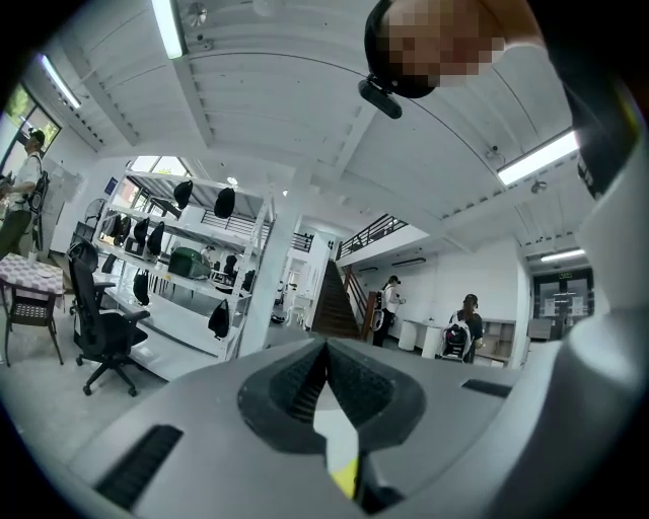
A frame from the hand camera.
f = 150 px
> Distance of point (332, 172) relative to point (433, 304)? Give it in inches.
About 139.9 inches.
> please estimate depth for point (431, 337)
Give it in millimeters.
2596 millimeters from the camera.
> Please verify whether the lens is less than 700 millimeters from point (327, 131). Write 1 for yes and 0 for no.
0
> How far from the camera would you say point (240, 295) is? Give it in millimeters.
1167 millimeters.
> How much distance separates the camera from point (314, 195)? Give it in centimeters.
Point (314, 195) sits about 516.4 centimeters away.
